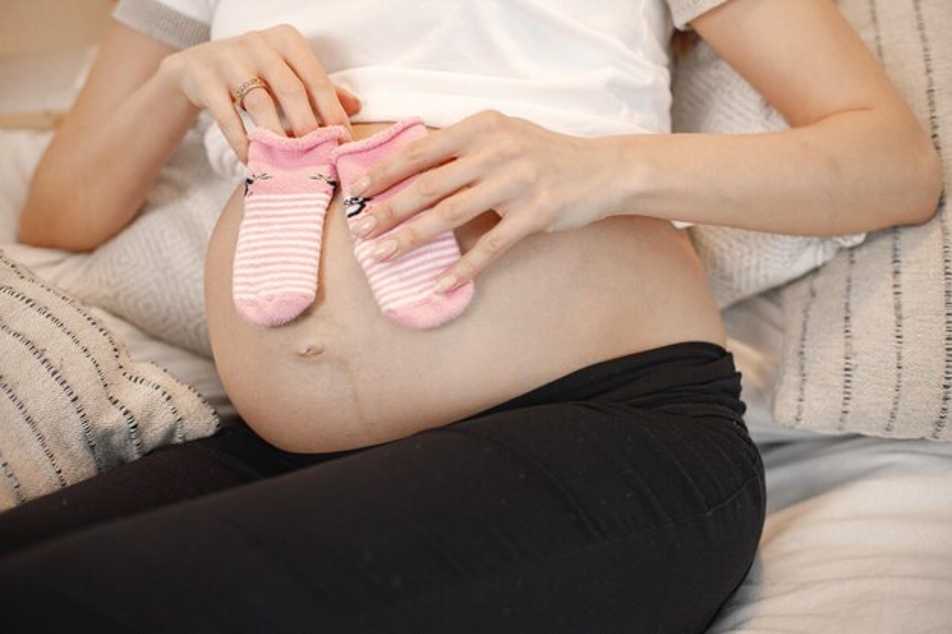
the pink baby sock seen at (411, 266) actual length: 11.9 cm
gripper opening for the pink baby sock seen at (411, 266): 5.9 cm
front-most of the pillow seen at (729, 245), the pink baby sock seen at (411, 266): The pink baby sock
